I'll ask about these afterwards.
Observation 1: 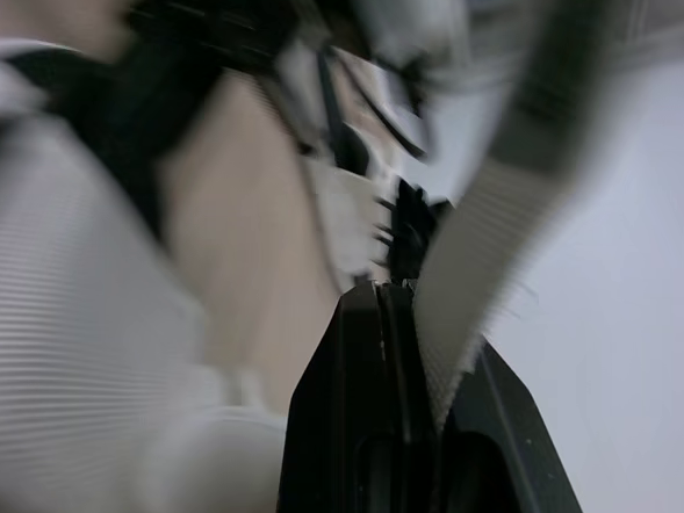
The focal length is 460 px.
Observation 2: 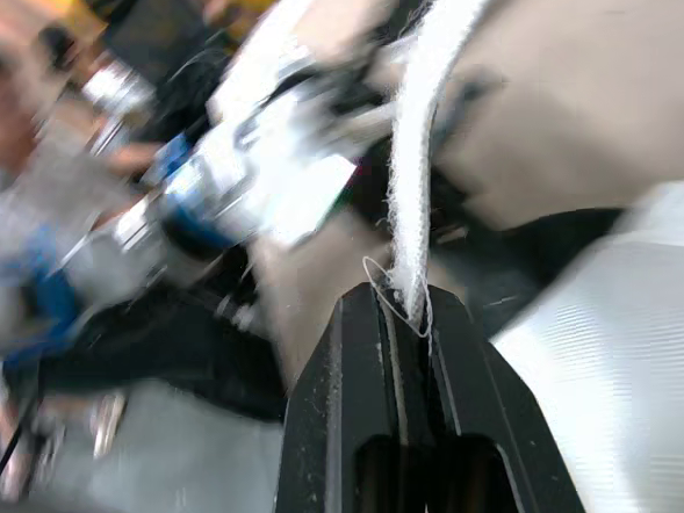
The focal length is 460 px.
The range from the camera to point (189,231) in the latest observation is 284 millimetres.
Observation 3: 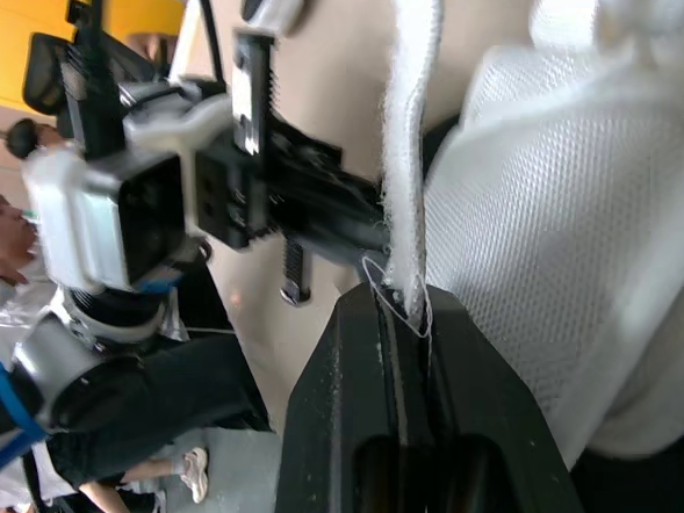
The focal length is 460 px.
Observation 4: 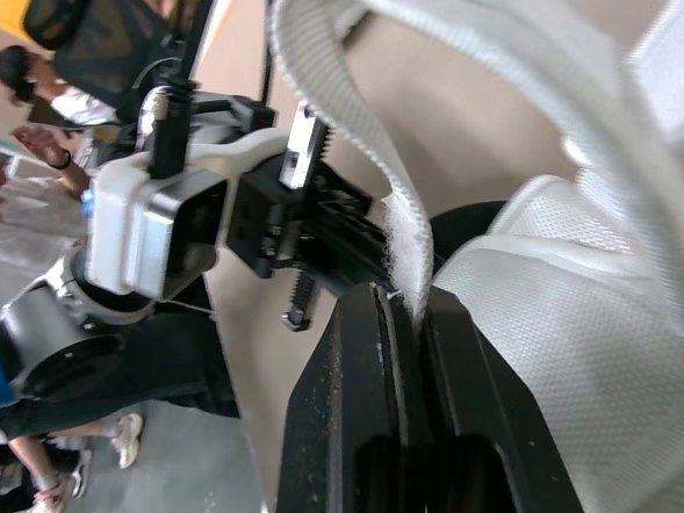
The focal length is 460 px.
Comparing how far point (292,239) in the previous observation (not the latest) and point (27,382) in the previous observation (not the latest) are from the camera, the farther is point (27,382) in the previous observation (not the latest).
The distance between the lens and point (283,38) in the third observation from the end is 667 millimetres.
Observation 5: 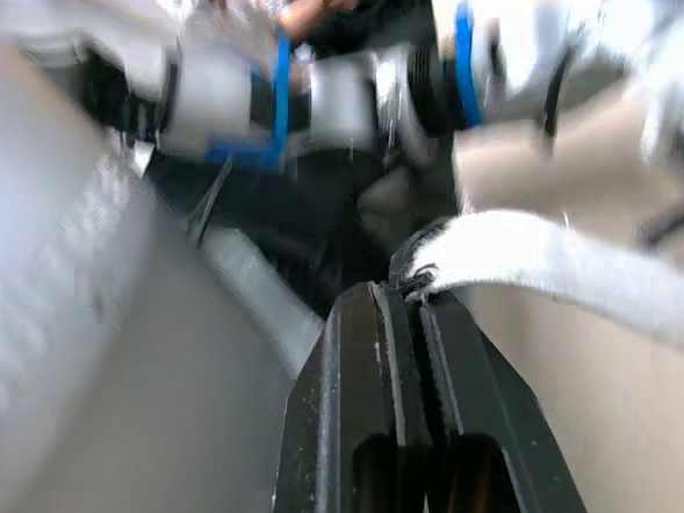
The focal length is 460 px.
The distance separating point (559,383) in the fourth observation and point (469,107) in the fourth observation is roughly 152 millimetres.
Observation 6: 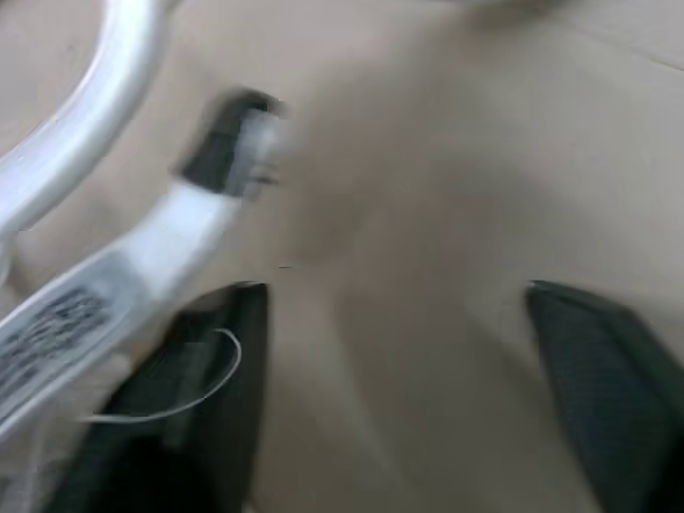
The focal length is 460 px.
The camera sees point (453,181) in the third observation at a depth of 137 millimetres.
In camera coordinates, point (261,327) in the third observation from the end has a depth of 303 millimetres.
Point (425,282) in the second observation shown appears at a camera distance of 79 millimetres.
